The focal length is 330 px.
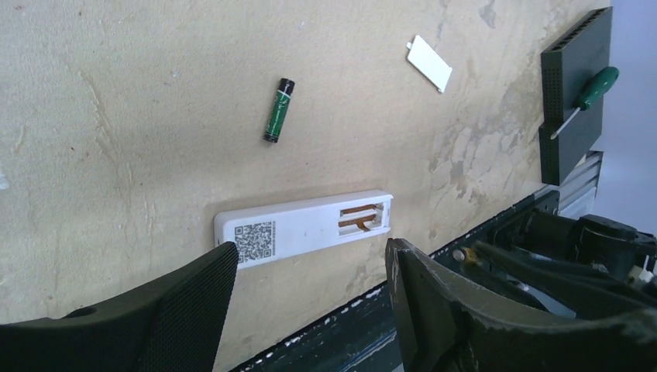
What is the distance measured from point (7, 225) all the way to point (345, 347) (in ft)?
0.891

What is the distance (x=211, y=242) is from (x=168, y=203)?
0.039 metres

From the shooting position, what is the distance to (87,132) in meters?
0.170

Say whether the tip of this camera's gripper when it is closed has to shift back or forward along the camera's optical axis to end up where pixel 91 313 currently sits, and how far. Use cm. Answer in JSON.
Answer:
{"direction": "back", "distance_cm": 7.5}

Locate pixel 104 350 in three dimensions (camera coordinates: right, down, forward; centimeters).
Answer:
(-4.3, 3.0, 6.2)

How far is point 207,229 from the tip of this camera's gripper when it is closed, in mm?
103

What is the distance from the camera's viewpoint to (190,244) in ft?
0.701

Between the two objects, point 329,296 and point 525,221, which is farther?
point 525,221

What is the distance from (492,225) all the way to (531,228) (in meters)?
0.068

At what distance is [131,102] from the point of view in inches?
7.02

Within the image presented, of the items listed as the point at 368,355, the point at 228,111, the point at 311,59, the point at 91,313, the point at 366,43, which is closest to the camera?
the point at 91,313

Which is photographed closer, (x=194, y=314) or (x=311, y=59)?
(x=194, y=314)

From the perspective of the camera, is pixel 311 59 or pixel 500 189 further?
pixel 500 189

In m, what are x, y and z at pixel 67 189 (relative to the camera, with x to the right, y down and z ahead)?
(-0.137, 0.000, 0.170)

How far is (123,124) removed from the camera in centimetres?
17.8

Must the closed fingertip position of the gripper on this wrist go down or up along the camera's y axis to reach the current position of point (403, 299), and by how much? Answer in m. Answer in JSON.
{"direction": "down", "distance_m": 0.019}

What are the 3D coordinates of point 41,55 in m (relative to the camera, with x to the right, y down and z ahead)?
(-0.136, -0.062, 0.154)

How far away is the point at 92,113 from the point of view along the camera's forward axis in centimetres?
16.9

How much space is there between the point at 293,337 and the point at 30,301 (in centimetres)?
17.9

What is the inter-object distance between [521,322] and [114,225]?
201 mm

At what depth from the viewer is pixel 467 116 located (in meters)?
0.363

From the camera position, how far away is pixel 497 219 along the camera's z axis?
451mm

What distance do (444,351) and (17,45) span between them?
8.34 inches

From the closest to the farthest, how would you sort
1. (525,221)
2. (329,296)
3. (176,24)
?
(176,24)
(329,296)
(525,221)

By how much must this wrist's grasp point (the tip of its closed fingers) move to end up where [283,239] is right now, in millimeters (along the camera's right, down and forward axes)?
(-26, 11, 82)

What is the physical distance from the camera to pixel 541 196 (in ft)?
1.714

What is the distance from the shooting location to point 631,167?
0.612 metres
